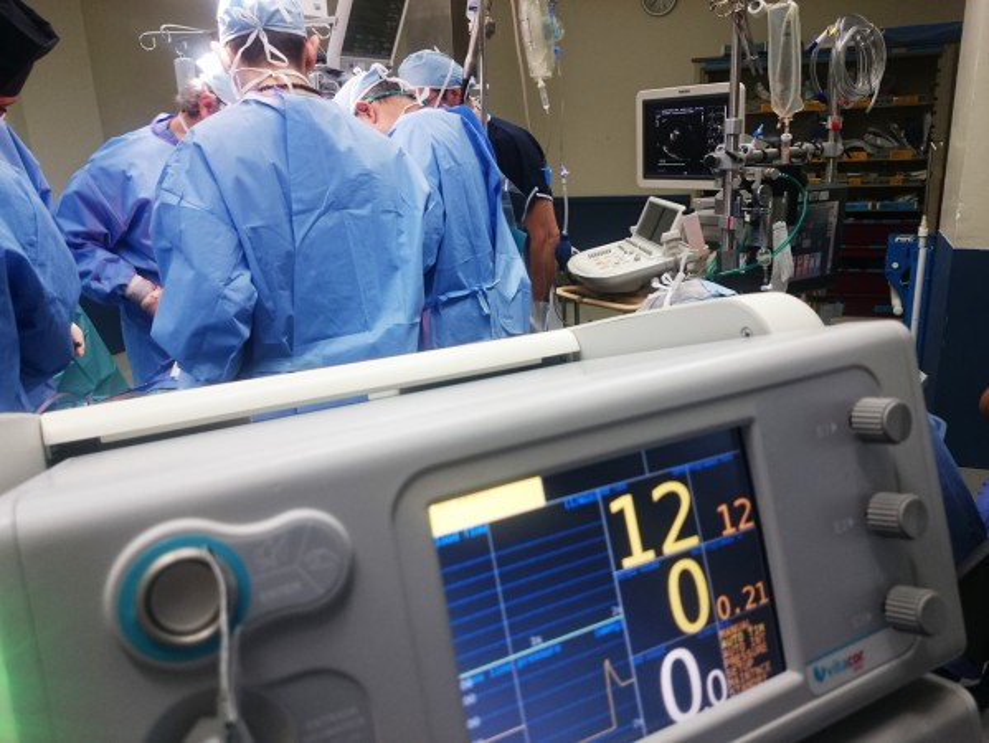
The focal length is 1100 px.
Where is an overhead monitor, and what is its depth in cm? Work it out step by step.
Location: (681, 134)
Opposite edges: (653, 187), (707, 83)
Apparent size = sqrt((707 - 653)**2 + (187 - 83)**2) = 117 px
Physical size ~ 43.5 cm
Depth = focal length * physical size / apparent size = 1100 * 43.5 / 117 = 409.0 cm
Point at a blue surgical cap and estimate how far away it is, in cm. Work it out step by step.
Location: (431, 70)
Opposite edges: (398, 66), (463, 76)
Apparent size = sqrt((463 - 398)**2 + (76 - 66)**2) = 66 px
Physical size ~ 22.2 cm
Depth = focal length * physical size / apparent size = 1100 * 22.2 / 66 = 370.0 cm
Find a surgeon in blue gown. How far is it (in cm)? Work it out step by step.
Location: (124, 225)
Opposite edges: (134, 383), (187, 83)
Apparent size = sqrt((187 - 134)**2 + (383 - 83)**2) = 305 px
Physical size ~ 92.2 cm
Depth = focal length * physical size / apparent size = 1100 * 92.2 / 305 = 332.5 cm
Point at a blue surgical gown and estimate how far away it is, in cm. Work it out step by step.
Location: (288, 243)
Opposite edges: (185, 382), (377, 134)
Apparent size = sqrt((377 - 185)**2 + (382 - 134)**2) = 314 px
Physical size ~ 72.9 cm
Depth = focal length * physical size / apparent size = 1100 * 72.9 / 314 = 255.4 cm
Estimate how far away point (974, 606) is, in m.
1.83
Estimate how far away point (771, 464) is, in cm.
168.4
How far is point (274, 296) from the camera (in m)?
2.55
